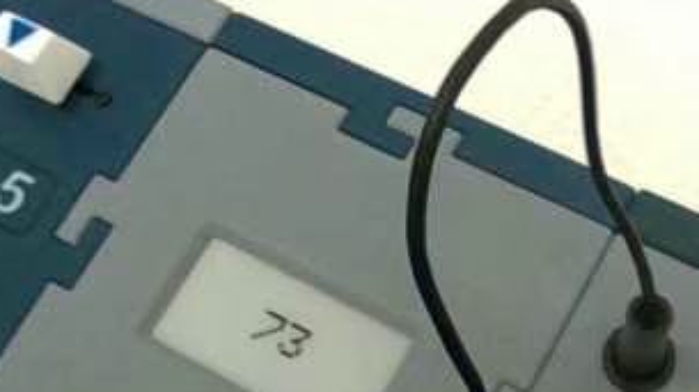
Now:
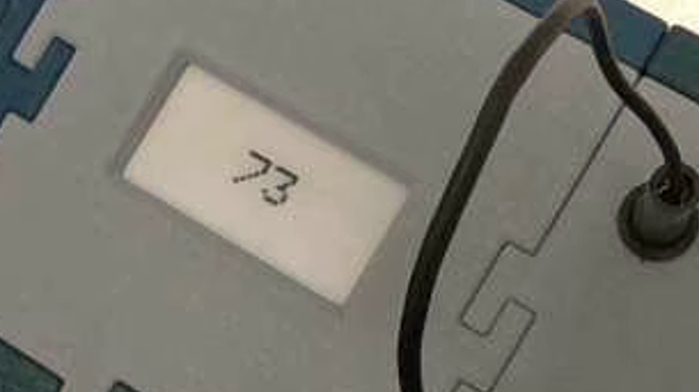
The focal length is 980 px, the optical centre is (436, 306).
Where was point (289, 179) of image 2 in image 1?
[304, 334]
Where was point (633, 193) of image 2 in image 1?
[615, 333]
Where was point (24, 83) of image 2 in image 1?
[64, 257]
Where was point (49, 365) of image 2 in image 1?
out of view
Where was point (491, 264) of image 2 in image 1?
out of view
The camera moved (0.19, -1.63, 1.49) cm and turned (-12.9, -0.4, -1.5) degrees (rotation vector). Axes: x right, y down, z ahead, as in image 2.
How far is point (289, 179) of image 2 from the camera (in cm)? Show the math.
Same point in image 1: (304, 334)
Lens distortion: small
Without the rotation = (304, 334) rotated by (12.9, 0.4, 1.5) degrees = (311, 107)
Shift in y = 107 - 179 = -72 px
Pixels from centre = 107 - 306 = -199 px
Depth = (focal length · move down - pixels from centre · move ahead) / shift = (980 · (-1.63) - (-199) · 1.49) / (-72) = (-1597.4 - (-296.51)) / (-72) = -1300.89 / (-72) = 18.1 cm
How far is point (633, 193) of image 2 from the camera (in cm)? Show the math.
Same point in image 1: (615, 333)
Lens distortion: small
Without the rotation = (615, 333) rotated by (12.9, 0.4, 1.5) degrees = (628, 115)
Shift in y = 115 - 193 = -78 px
Pixels from centre = 115 - 306 = -191 px
Depth = (focal length · move down - pixels from centre · move ahead) / shift = (980 · (-1.63) - (-191) · 1.49) / (-78) = (-1597.4 - (-284.59)) / (-78) = -1312.81 / (-78) = 16.8 cm
